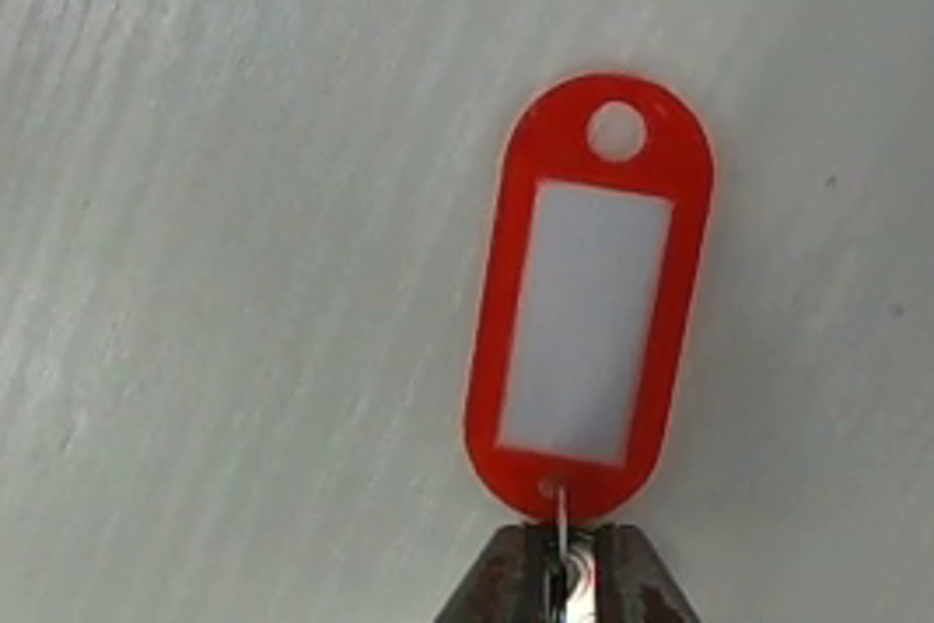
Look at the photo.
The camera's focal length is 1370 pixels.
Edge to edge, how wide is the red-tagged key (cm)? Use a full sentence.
The red-tagged key has a width of 2.2 centimeters.
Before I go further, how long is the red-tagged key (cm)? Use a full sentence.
Measured along its longest side, the red-tagged key is about 4.9 centimeters.
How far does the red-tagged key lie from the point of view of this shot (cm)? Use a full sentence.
The camera is separated from the red-tagged key by 14.2 centimeters.
